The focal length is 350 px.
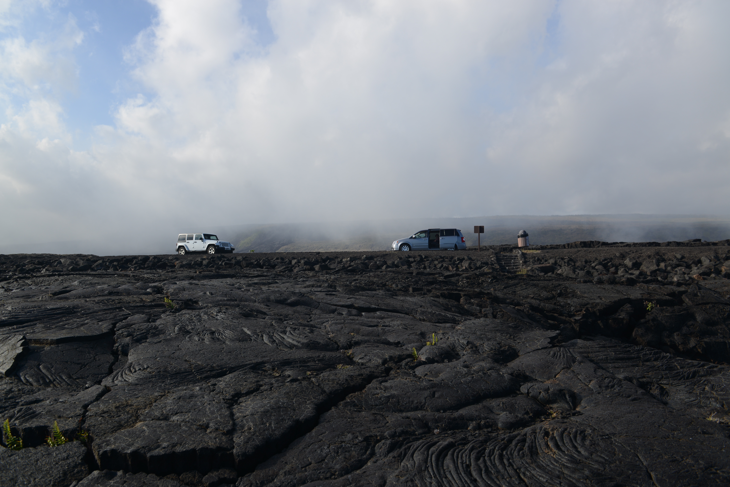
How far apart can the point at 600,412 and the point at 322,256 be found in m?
18.5

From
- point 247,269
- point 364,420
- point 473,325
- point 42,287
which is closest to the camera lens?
point 364,420

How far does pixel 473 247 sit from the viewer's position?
91.8 ft

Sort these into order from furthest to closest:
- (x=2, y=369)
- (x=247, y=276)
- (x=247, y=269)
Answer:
(x=247, y=269) > (x=247, y=276) > (x=2, y=369)

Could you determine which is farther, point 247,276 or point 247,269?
point 247,269

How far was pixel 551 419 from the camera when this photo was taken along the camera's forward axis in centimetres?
477

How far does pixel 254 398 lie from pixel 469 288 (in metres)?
10.1

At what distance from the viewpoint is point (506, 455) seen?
3865 millimetres

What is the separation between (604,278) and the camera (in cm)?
1402

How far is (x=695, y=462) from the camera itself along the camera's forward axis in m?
3.75

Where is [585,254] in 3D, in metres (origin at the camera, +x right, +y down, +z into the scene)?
(12.29, 0.61, 19.75)

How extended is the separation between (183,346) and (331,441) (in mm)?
3766

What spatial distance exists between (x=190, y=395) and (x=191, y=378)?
58cm

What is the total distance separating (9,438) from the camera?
3.94 metres

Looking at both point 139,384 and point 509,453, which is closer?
point 509,453

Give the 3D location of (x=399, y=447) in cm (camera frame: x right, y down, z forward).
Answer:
(39, 228, 395)

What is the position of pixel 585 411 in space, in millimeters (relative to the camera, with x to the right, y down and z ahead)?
(3056, 2332, 4910)

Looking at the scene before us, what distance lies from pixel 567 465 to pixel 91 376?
6.48 m

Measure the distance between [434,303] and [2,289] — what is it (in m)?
13.4

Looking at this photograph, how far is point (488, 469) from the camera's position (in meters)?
3.67

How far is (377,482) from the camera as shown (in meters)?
3.42

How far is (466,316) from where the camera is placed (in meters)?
9.73

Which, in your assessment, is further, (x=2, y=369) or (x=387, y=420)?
(x=2, y=369)
